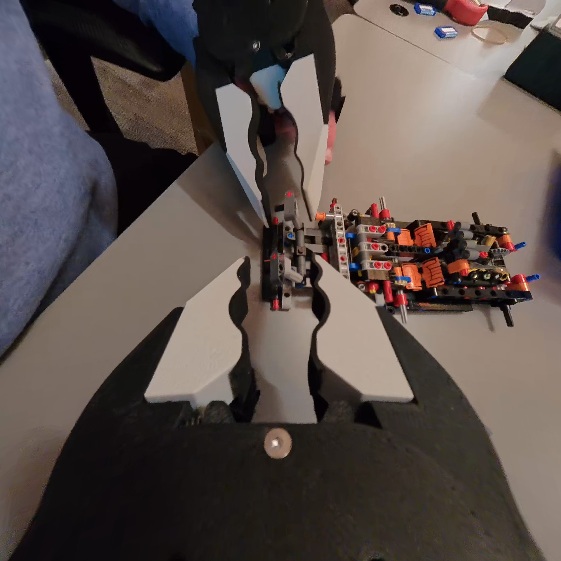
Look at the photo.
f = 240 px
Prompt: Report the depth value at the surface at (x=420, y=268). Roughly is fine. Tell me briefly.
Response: Roughly 8 in from the viewpoint.

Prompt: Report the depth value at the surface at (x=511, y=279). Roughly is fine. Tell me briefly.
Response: Roughly 9 in from the viewpoint.

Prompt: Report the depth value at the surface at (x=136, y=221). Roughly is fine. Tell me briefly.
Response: Roughly 8 in from the viewpoint.

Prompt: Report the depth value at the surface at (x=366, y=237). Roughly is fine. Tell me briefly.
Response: Roughly 8 in from the viewpoint.

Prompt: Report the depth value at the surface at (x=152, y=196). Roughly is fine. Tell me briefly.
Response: Roughly 11 in from the viewpoint.

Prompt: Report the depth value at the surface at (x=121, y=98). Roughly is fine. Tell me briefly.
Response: Roughly 48 in from the viewpoint.

